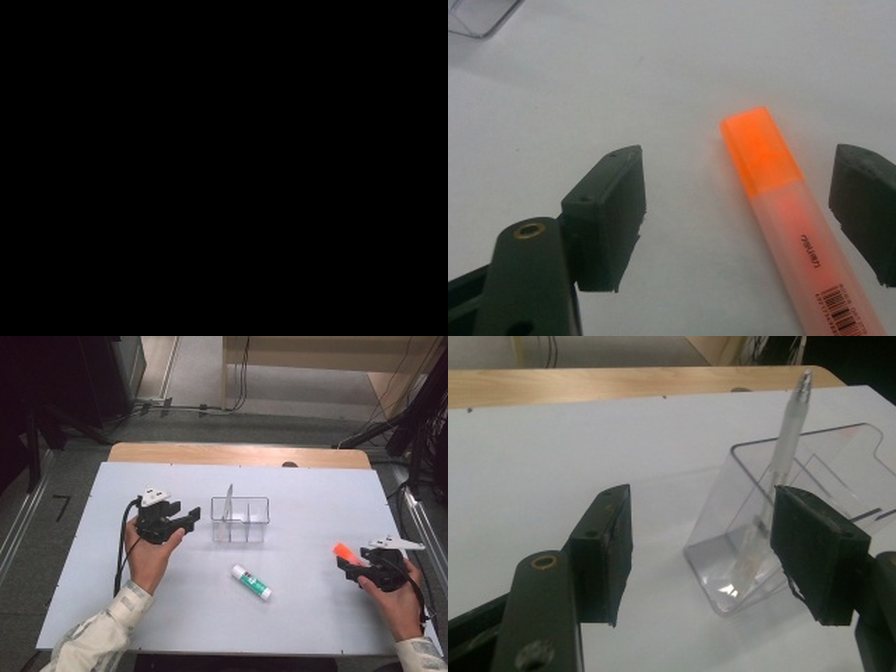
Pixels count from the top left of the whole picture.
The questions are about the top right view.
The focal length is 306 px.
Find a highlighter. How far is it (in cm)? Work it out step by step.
Pixel: (777, 189)
Edge pixels: (768, 246), (824, 217)
Span in pixels = sqrt((824 - 768)^2 + (246 - 217)^2) = 63 px
True span ≈ 2.4 cm
Depth = focal length * true span / span in pixels = 306 * 2.4 / 63 = 11.7 cm
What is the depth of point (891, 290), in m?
0.12
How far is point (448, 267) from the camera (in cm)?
13.0
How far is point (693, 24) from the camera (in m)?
0.19
